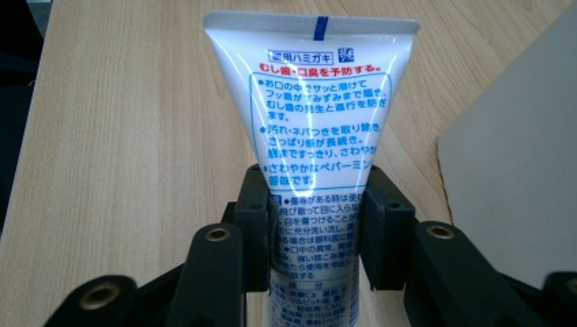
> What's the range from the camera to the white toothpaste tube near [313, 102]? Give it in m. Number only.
0.079
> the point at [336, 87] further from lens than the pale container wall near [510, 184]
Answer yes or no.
No.
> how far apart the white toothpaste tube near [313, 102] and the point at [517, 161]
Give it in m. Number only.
0.114
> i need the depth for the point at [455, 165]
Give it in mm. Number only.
181
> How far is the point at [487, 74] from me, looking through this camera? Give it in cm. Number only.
24.0
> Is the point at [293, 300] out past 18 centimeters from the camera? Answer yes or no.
No.
